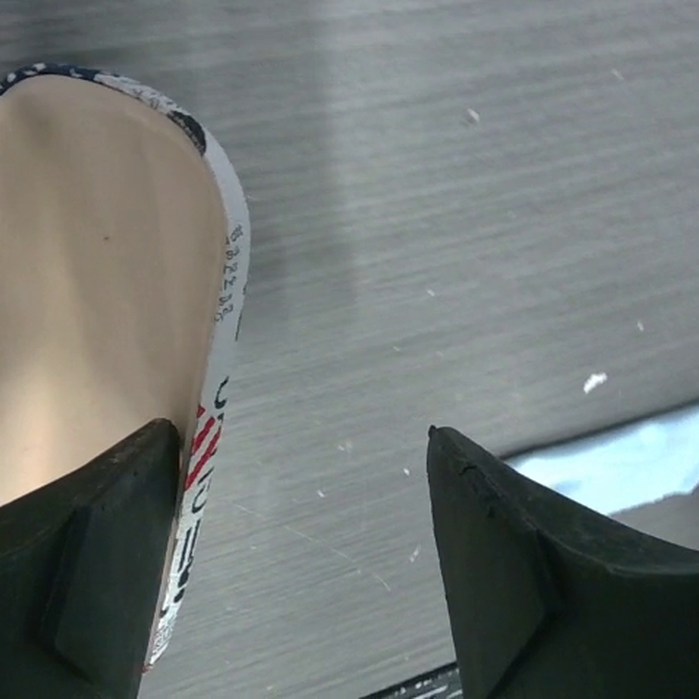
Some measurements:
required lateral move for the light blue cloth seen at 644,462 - Right
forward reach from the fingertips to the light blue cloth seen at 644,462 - 0.07 m
